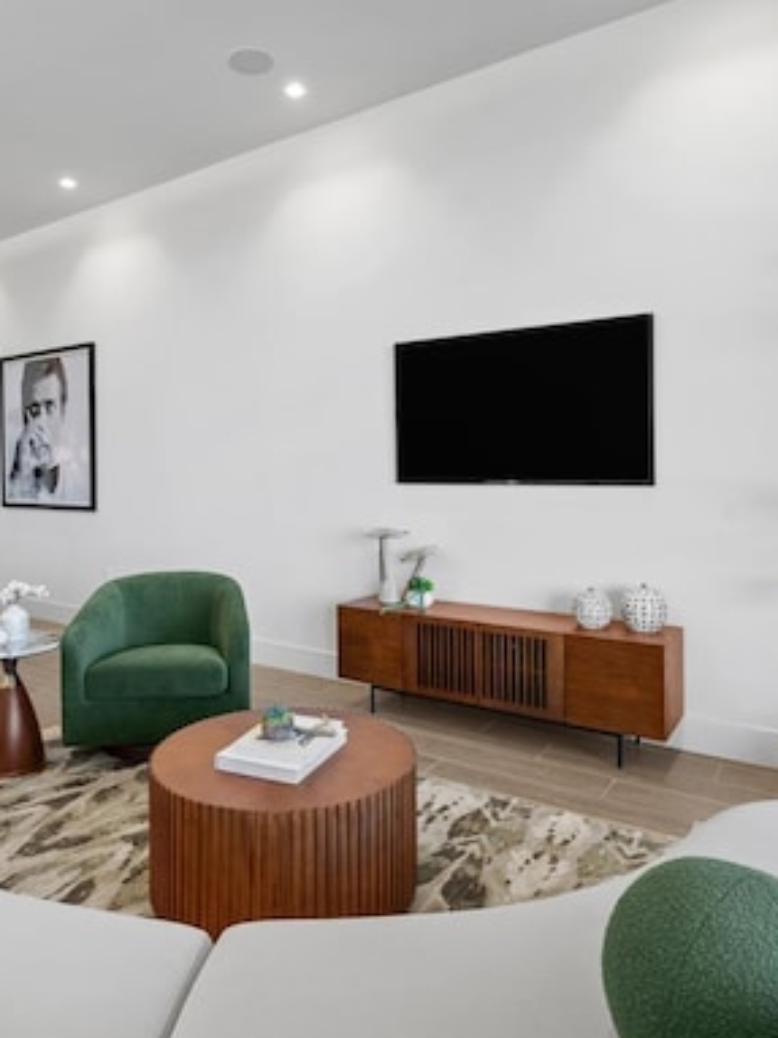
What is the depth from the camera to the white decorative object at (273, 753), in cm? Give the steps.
Opposite edges: (213, 766), (348, 731)
Physical size across the view: about 40.0 cm
Apparent size = sqrt((348 - 213)^2 + (766 - 731)^2) = 139 px
Focal length: about 720 px
Distance = focal length * physical size / apparent size = 720 * 40.0 / 139 = 207.2 cm
